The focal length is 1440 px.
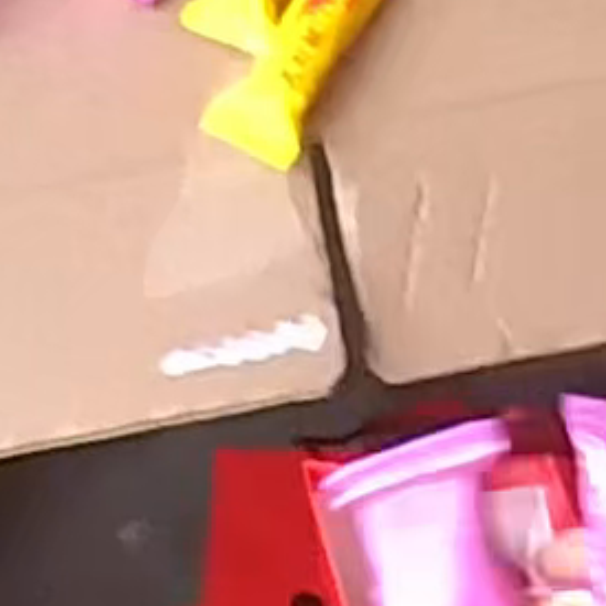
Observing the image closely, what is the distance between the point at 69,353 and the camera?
1.282ft

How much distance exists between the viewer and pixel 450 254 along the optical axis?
417mm

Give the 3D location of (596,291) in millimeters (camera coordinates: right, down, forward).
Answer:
(84, -3, 419)

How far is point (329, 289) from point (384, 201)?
0.107ft

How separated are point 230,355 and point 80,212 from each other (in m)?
0.060

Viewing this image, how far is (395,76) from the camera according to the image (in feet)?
1.384

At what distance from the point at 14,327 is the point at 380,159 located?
11.4 centimetres

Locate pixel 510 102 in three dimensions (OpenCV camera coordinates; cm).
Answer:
(5.9, -5.7, 42.2)

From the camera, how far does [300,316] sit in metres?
0.398

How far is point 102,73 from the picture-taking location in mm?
425

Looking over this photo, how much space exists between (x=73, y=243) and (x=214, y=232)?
0.039m

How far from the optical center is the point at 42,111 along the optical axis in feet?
1.374

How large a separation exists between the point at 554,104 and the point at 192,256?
4.48 inches

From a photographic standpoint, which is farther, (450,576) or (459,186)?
(459,186)

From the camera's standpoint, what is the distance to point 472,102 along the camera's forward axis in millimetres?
422

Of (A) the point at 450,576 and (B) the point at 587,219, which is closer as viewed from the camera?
(A) the point at 450,576

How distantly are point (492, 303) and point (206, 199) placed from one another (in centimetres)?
8.7

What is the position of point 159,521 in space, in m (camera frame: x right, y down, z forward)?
(-0.085, 0.130, 0.850)

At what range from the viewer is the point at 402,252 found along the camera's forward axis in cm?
41.5

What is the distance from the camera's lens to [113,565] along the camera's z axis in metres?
0.837
